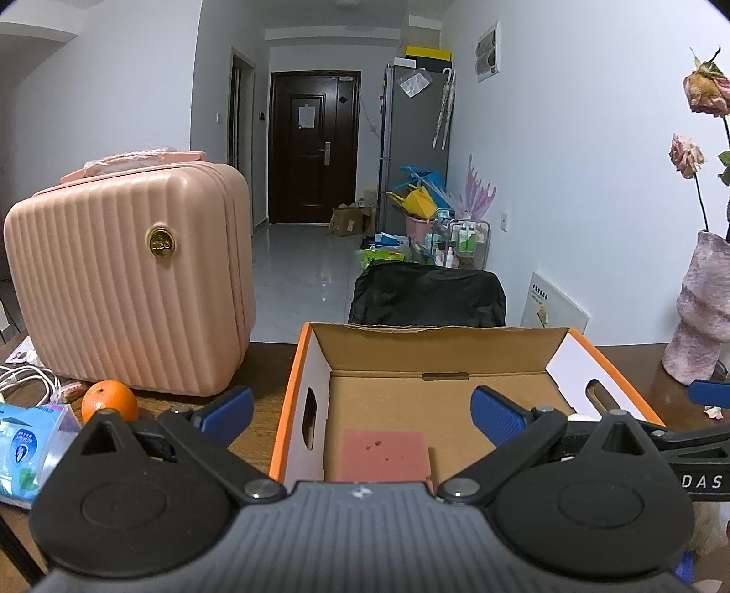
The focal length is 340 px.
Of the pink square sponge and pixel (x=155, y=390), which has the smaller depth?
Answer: The pink square sponge.
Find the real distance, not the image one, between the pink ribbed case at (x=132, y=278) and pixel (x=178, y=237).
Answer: 7 cm.
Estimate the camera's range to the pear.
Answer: This image doesn't seem to have a pear in it.
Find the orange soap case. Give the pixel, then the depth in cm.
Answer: I can't tell, because I don't see any orange soap case.
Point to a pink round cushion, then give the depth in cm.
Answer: There isn't a pink round cushion in this view.
